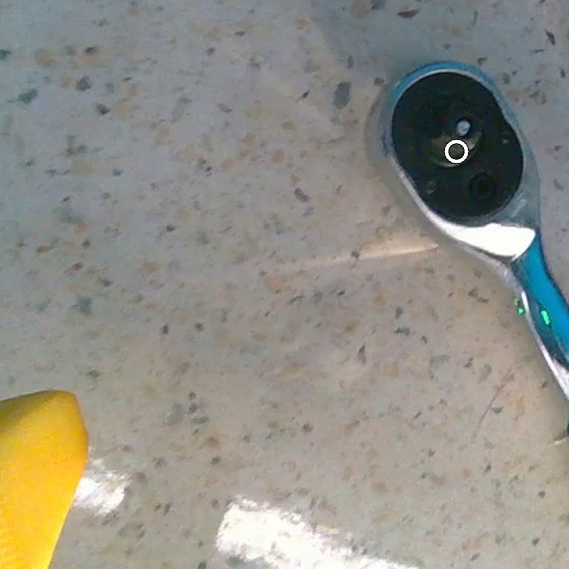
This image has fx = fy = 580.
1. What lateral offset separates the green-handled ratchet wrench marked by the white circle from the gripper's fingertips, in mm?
Right by 16 millimeters.
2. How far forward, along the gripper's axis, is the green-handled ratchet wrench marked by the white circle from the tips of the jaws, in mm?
33 millimeters.
